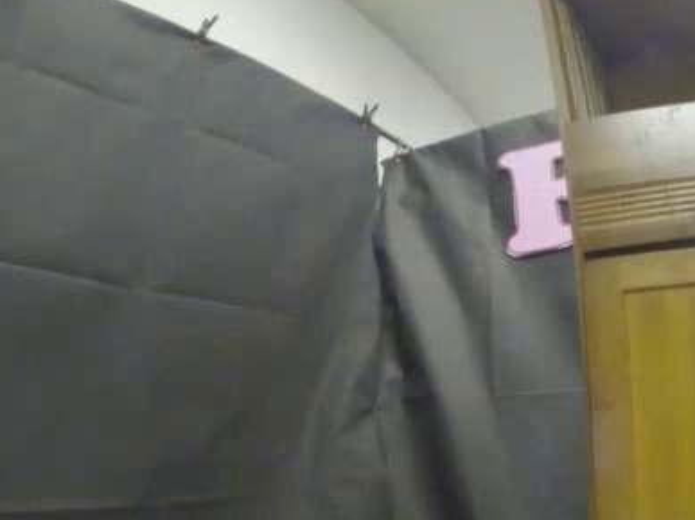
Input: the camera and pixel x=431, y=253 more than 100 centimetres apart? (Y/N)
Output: Y
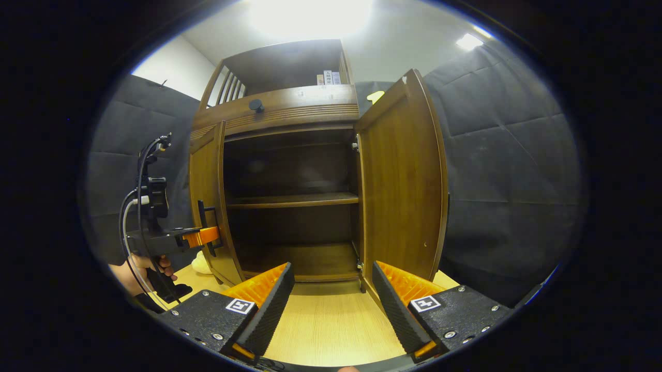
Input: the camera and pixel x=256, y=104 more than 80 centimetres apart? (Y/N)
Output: N
